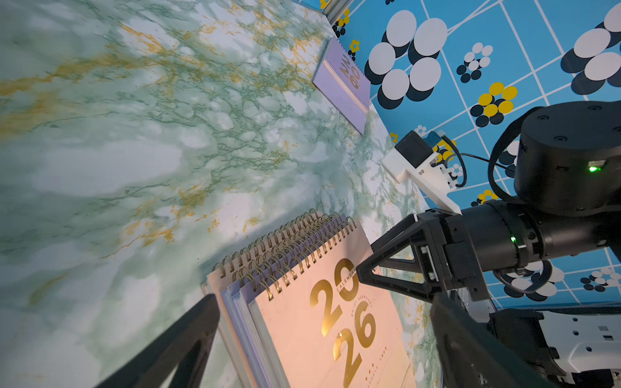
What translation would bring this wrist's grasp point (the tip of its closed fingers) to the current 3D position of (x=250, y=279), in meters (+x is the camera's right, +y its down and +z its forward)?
(-0.055, 0.021, 0.076)

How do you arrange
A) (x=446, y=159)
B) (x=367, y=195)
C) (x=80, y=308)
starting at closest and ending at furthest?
1. (x=80, y=308)
2. (x=367, y=195)
3. (x=446, y=159)

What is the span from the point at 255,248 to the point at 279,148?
0.135 meters

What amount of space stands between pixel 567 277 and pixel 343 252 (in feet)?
2.507

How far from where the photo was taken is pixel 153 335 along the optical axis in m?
0.148

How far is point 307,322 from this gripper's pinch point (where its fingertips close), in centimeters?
9.2

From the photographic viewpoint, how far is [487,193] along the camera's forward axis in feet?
2.020

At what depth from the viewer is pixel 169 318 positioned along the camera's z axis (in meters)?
0.156

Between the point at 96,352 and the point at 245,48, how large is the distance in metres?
0.339

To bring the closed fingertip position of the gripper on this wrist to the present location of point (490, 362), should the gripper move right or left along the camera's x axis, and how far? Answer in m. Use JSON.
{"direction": "right", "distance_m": 0.049}

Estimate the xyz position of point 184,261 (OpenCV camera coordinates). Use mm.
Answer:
(-110, 60, 175)

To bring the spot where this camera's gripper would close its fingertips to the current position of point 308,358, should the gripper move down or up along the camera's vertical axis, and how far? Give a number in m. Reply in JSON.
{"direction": "down", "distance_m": 0.071}

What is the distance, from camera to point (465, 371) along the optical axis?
3.10 inches

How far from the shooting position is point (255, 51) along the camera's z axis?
33.2 centimetres

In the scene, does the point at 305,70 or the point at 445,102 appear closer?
the point at 305,70

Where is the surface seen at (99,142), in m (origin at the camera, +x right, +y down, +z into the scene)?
(-0.168, -0.028, 0.164)

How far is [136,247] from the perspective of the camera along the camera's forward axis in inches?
6.21

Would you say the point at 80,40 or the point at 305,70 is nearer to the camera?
the point at 80,40

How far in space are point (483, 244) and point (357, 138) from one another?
0.320 metres

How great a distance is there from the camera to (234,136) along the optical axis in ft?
0.826

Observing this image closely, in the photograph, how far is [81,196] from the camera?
0.147 metres

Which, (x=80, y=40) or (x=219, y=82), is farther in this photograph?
(x=219, y=82)

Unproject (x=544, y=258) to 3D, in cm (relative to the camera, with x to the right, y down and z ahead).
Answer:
(18.9, 6.1, 18.3)

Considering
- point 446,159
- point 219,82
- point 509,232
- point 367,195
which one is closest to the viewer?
point 509,232

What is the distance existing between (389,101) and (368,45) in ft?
0.547

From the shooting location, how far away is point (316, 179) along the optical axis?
325mm
